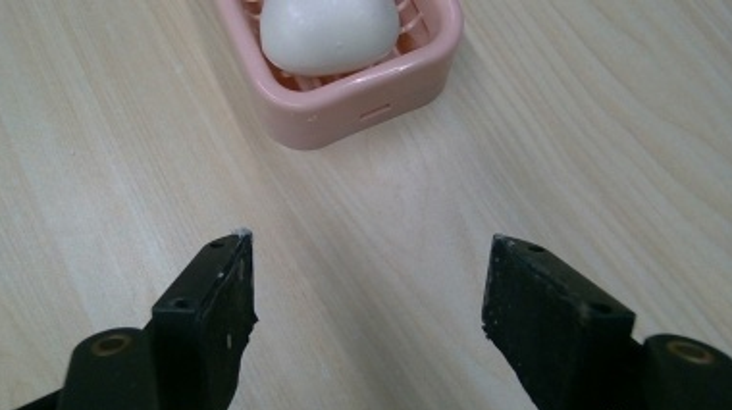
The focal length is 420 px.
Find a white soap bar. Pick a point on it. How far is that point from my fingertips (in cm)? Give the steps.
Where the fingertips would meet: pixel (361, 255), depth ~ 11.2 cm
White soap bar: pixel (328, 37), depth ~ 14.6 cm
Forward = object depth - fingertip depth = 14.6 - 11.2 = 3.4 cm
Right of the fingertips ~ -0.9 cm
Down from the fingertips ~ -7.4 cm
Distance = sqrt(forward**2 + right**2 + down**2) = sqrt(3.4**2 + (-0.9)**2 + (-7.4)**2) = 8.2 cm
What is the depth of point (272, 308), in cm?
16.8
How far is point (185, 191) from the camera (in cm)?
17.8
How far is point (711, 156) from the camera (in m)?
0.181
